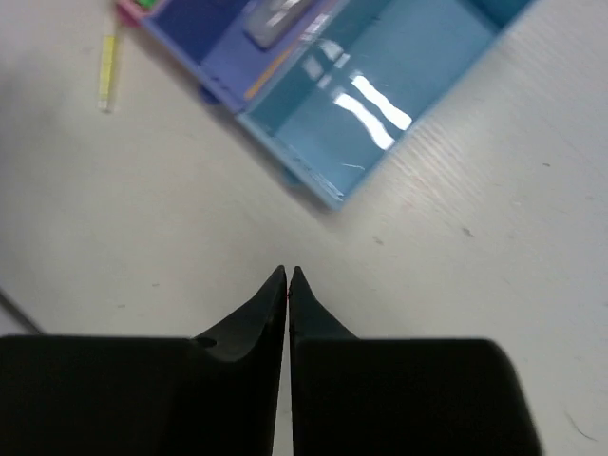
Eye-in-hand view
Depth of the teal open-top plastic bin at x=399, y=95 from the viewer (m)? Digits only. 0.257
does the point at x=549, y=336 exceed 0.5m in distance from the camera No.
Can you tell how far the point at x=143, y=330 is from the camera (m)? Digits only. 0.300
Find the distance between the teal open-top plastic bin at x=399, y=95 and the point at x=143, y=330. Answer in m. Digits only. 0.266
What's the distance from my viewpoint to the point at x=178, y=314 (m)? Digits only. 0.296
How far away does the point at x=456, y=104 sit from the point where this was shot (m)? Digits only. 0.257
